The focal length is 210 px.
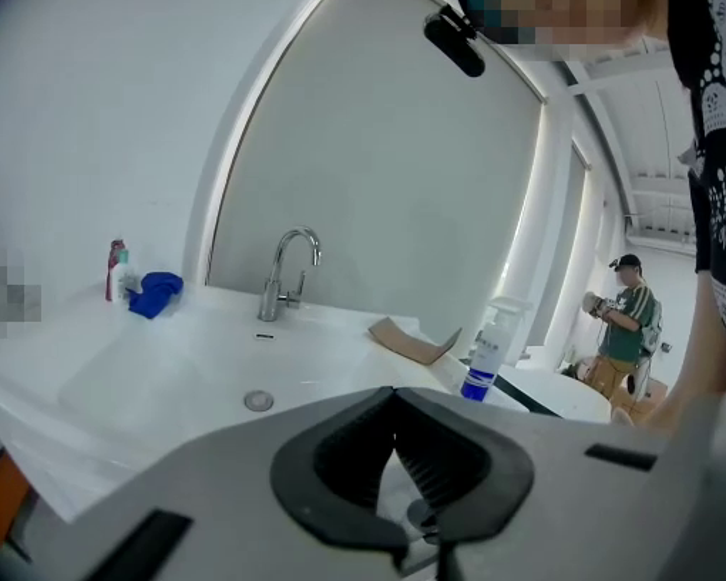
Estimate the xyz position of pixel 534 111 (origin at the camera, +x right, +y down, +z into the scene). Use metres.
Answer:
(1.209, -1.334, 0.979)

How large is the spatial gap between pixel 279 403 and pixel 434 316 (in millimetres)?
923

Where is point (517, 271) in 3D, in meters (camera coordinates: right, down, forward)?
(0.994, -0.123, 1.171)

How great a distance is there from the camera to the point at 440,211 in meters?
0.953

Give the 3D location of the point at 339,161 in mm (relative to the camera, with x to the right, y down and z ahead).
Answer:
(-100, -490, 750)

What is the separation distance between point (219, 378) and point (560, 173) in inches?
76.96

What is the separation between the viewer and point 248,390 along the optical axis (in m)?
0.381

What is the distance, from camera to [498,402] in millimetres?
386

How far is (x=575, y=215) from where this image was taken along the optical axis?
1419mm

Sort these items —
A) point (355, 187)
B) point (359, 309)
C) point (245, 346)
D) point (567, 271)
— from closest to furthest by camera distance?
point (245, 346), point (355, 187), point (359, 309), point (567, 271)

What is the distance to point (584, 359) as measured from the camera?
1.866m

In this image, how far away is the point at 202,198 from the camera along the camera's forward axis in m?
0.537

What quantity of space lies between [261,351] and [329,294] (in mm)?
430

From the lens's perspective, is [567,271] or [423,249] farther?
[567,271]

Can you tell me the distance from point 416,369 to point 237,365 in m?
0.421

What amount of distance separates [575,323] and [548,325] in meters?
0.474

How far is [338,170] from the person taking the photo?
2.486ft

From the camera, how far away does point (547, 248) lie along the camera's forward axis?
1.061 metres

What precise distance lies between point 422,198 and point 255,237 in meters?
0.710

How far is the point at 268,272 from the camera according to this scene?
775 millimetres

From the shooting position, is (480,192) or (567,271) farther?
(567,271)

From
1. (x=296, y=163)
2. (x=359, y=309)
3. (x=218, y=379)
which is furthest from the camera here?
(x=359, y=309)

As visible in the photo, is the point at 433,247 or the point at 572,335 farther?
the point at 572,335
